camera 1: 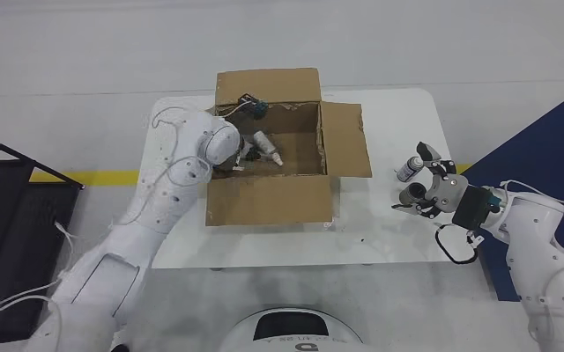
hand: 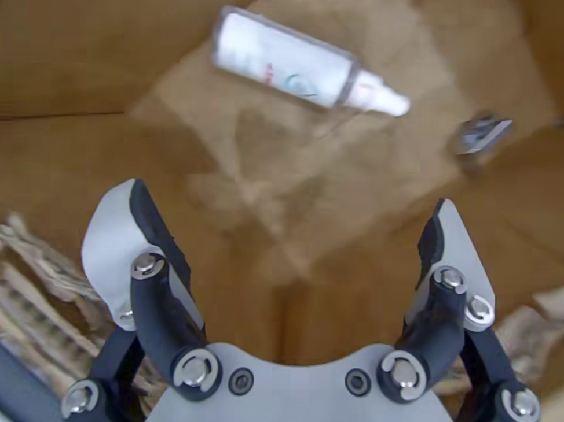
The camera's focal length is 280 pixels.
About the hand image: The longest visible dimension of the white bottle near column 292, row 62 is fourteen centimetres.
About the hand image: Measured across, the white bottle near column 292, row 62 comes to four centimetres.
